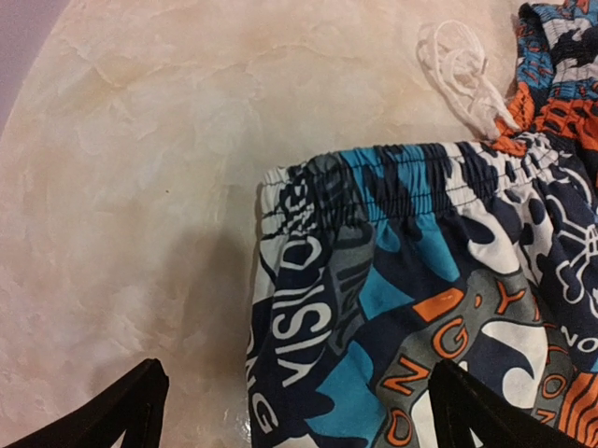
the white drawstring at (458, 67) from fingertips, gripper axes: right 9.6 centimetres, up 10.3 centimetres and forward 12.2 centimetres
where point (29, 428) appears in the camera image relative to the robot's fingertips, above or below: below
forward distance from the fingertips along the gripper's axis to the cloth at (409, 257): 3.7 centimetres
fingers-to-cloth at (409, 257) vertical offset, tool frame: up 2.5 centimetres
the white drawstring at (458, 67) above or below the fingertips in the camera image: above
